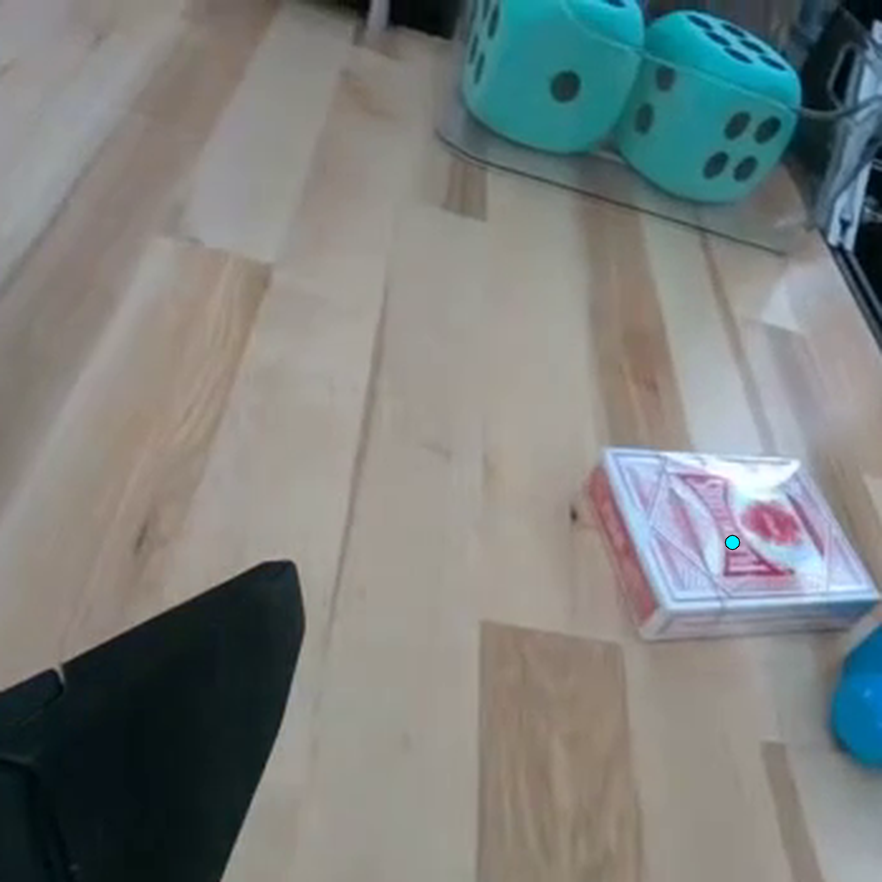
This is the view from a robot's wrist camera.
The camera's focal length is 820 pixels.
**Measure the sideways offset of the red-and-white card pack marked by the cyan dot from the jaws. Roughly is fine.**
Right: 6 centimeters

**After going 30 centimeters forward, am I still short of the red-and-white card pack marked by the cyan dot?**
No

